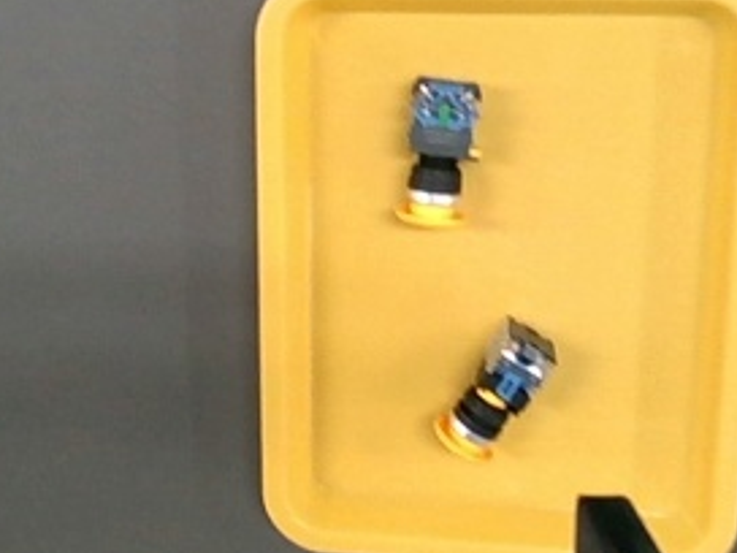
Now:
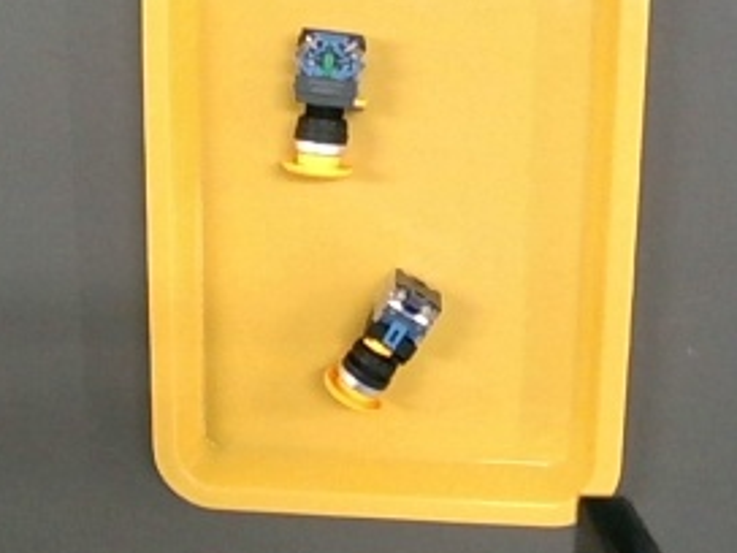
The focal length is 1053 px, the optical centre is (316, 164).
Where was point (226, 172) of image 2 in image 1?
[337, 218]
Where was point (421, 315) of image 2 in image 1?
[535, 367]
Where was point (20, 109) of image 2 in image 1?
[131, 154]
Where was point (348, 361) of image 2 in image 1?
[459, 411]
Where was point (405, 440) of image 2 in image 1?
[517, 489]
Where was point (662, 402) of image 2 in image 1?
out of view
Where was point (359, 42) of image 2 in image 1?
[474, 91]
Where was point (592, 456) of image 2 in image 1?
[708, 507]
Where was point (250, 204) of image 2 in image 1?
[361, 250]
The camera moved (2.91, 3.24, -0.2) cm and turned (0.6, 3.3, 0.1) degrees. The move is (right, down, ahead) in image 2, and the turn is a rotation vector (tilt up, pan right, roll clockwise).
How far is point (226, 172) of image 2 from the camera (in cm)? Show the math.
In image 1: (337, 218)
Lens distortion: small
With the camera's turn undone = (337, 218) rotated by (-0.6, -3.3, -0.1) degrees = (276, 229)
Shift in y = 229 - 172 = 57 px
Pixels from centre = 229 - 164 = 65 px
Depth = (focal length * move down - pixels from centre * move ahead) / shift = (1053 * 3.24 - 65 * (-0.2)) / 57 = (3411.72 - (-13)) / 57 = 3424.72 / 57 = 60.1 cm
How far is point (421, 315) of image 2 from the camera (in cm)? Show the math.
In image 1: (535, 367)
Lens distortion: small
With the camera's turn undone = (535, 367) rotated by (-0.6, -3.3, -0.1) degrees = (473, 376)
Shift in y = 376 - 315 = 61 px
Pixels from centre = 376 - 164 = 212 px
Depth = (focal length * move down - pixels from centre * move ahead) / shift = (1053 * 3.24 - 212 * (-0.2)) / 61 = (3411.72 - (-42.4)) / 61 = 3454.12 / 61 = 56.6 cm
